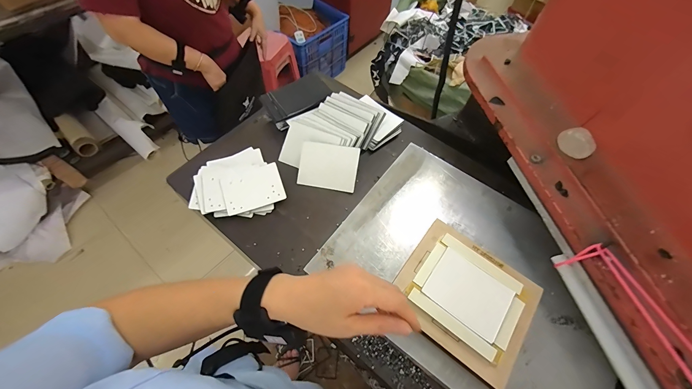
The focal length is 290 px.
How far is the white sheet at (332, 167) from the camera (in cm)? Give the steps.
Endpoints: (299, 162), (357, 171)
Actual span ~ 10.9 cm
Span in pixels = sqrt((357 - 299)**2 + (171 - 162)**2) = 59 px
Depth = focal length * actual span / span in pixels = 290 * 10.9 / 59 = 53.6 cm
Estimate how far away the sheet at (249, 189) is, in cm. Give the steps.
Endpoints: (223, 196), (281, 179)
Actual span ~ 10.6 cm
Span in pixels = sqrt((281 - 223)**2 + (196 - 179)**2) = 60 px
Depth = focal length * actual span / span in pixels = 290 * 10.6 / 60 = 51.2 cm
